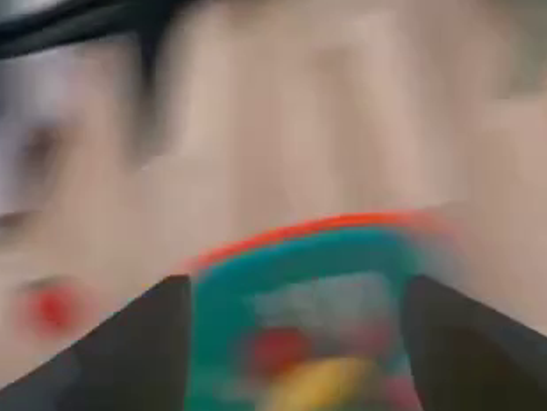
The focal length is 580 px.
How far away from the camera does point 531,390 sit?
2.66 inches

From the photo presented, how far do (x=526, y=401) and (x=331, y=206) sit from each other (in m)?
0.369

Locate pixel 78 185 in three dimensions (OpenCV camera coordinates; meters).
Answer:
(-0.191, -0.020, 0.553)

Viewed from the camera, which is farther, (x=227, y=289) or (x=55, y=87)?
(x=55, y=87)

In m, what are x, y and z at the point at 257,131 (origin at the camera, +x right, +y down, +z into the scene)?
(-0.014, -0.064, 0.500)

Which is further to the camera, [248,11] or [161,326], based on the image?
[248,11]

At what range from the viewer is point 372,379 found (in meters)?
0.332

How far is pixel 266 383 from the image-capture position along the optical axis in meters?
0.354

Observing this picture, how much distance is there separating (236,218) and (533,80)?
0.809 feet

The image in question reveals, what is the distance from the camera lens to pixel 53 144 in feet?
1.958

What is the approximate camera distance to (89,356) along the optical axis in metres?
0.070

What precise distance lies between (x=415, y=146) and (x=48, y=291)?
314 mm

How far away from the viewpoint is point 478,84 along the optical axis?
17.31 inches

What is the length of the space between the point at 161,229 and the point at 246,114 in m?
0.128

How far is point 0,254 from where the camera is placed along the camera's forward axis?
21.49 inches

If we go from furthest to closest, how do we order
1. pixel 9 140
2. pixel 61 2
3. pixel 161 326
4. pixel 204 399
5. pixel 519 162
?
pixel 61 2, pixel 9 140, pixel 519 162, pixel 204 399, pixel 161 326

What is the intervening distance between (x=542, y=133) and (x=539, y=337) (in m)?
0.361

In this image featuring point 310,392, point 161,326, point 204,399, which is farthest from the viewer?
point 204,399

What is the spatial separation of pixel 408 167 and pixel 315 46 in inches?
6.37

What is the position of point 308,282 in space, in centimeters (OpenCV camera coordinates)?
(2.1, 4.6, 34.5)

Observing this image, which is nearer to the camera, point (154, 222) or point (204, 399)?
point (204, 399)

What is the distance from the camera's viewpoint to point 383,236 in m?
0.319

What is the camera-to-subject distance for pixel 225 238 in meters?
0.459
